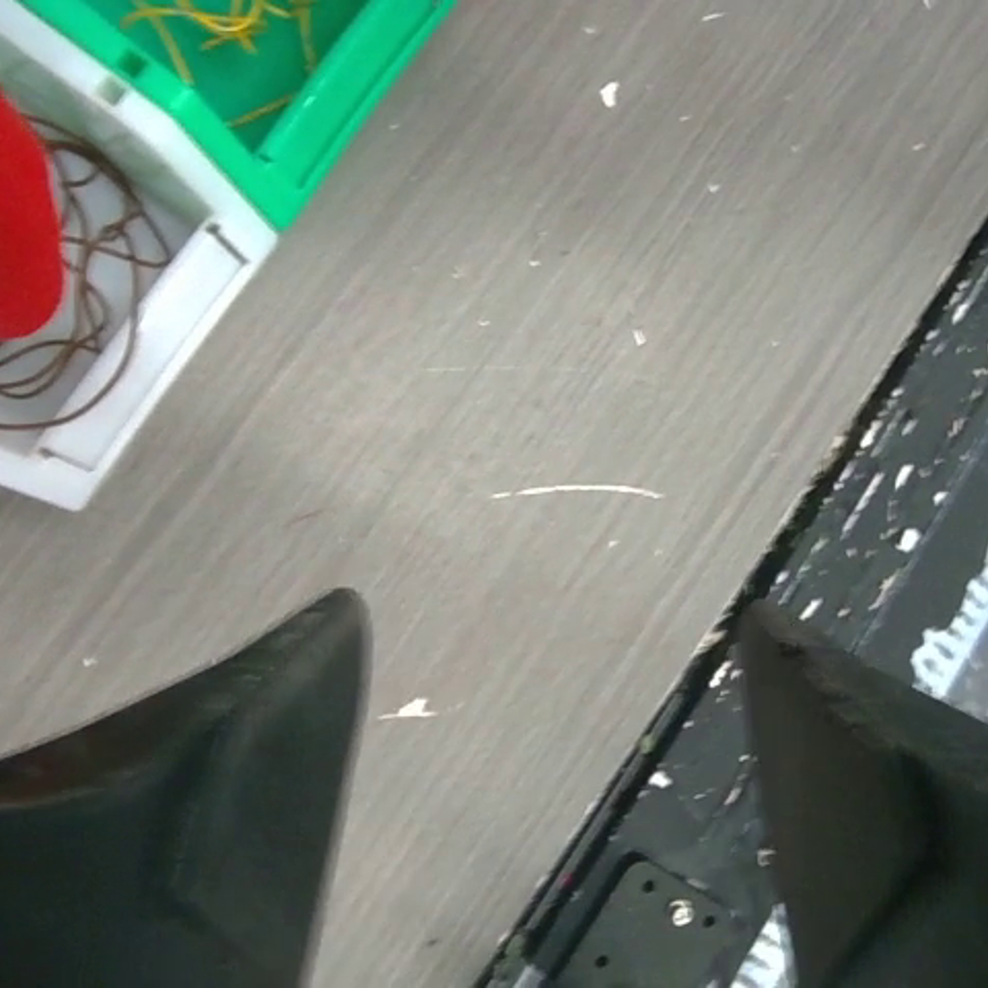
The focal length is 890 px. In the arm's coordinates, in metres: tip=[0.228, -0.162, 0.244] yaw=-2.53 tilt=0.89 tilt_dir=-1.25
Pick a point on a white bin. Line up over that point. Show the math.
White bin: pixel (73, 476)
Spot straight below the gripper: (373, 526)
Error right in the image ~ -0.104 m
Error up in the image ~ 0.020 m
Image right, in the arm's axes = (cos(yaw), sin(yaw)) = (cos(-2.53), sin(-2.53)) = (-0.819, -0.574)
Image up, in the arm's axes = (-sin(yaw), cos(yaw)) = (0.574, -0.819)
Move = error right * image right + error up * image up = -0.104 * (-0.819, -0.574) + 0.020 * (0.574, -0.819) = (0.097, 0.043) m
New position = tip + move = (0.228, -0.162) + (0.097, 0.043) = (0.325, -0.119) m
Distance to move = sqrt(0.097**2 + 0.043**2) = 0.106 m
Lined up before moving (within 0.02 m)? 0.106 >= 0.02, so no
